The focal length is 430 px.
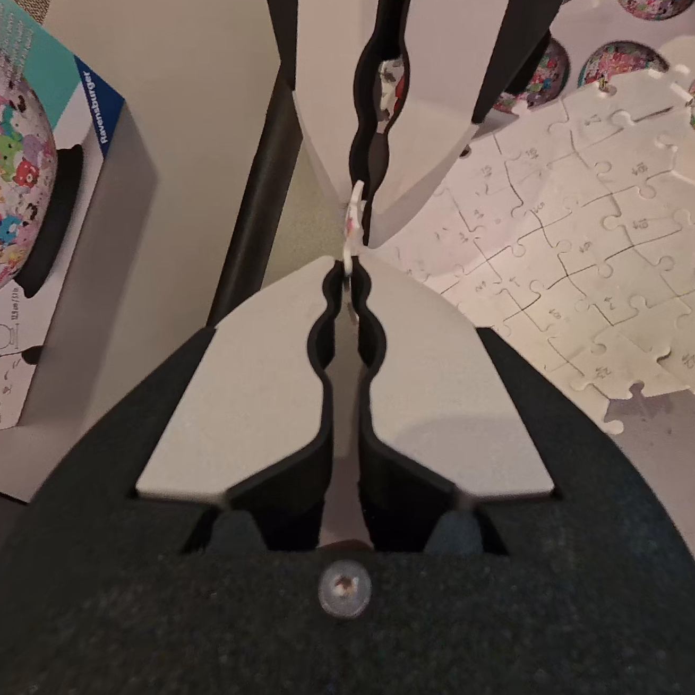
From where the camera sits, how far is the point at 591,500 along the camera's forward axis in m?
0.065

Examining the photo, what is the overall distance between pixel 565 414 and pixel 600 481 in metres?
0.012

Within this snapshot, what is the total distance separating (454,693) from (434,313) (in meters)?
0.068

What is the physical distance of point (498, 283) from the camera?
18.6 cm

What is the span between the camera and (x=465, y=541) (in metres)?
0.061

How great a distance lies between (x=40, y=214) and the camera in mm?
206

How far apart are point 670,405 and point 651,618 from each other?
174 mm

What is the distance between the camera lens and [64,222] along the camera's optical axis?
22.1cm

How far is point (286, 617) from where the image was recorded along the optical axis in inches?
2.02

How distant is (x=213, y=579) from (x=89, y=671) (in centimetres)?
1.3

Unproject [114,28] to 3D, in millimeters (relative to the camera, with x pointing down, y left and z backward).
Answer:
(-191, 138, -231)

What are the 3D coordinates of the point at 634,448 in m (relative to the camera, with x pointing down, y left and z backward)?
(0.042, -0.126, -0.194)

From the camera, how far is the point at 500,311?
0.189 m

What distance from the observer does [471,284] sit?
0.188m

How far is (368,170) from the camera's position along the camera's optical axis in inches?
5.75

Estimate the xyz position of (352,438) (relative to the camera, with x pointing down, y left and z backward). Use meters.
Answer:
(0.041, -0.003, -0.213)

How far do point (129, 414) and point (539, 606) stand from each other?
0.220 feet

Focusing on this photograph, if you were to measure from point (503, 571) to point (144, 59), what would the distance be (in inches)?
11.59
